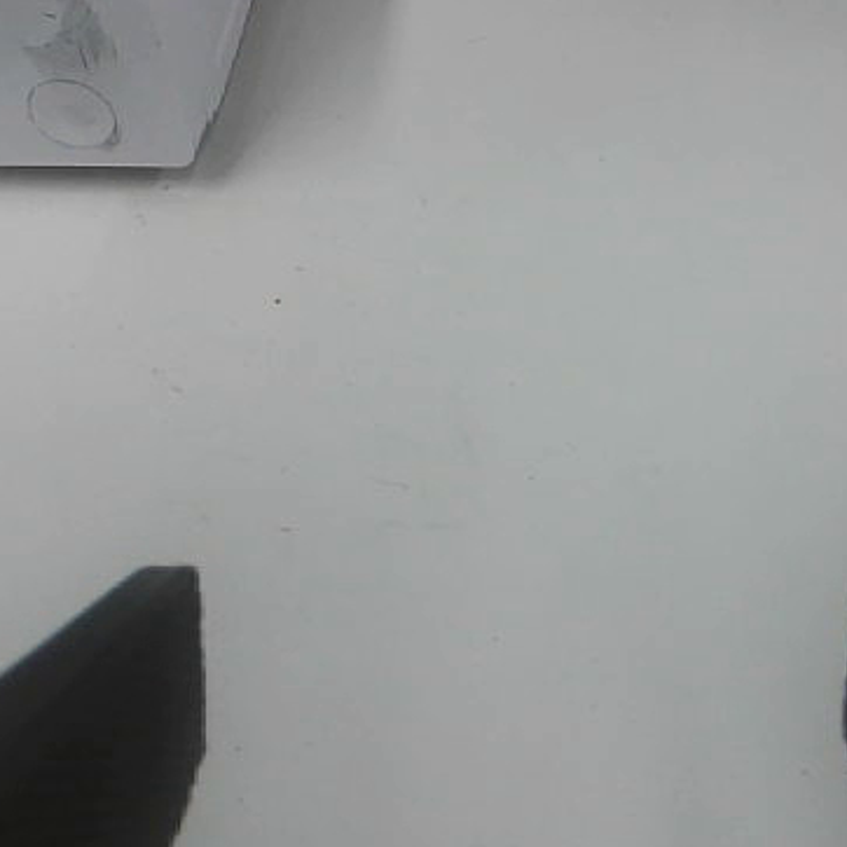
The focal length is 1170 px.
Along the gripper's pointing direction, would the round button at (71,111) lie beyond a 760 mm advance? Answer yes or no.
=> no
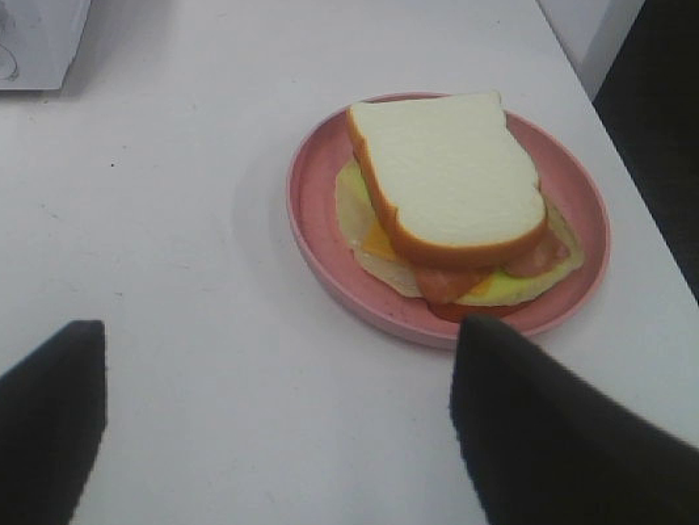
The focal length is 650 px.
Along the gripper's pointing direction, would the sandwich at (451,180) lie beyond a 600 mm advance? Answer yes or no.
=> no
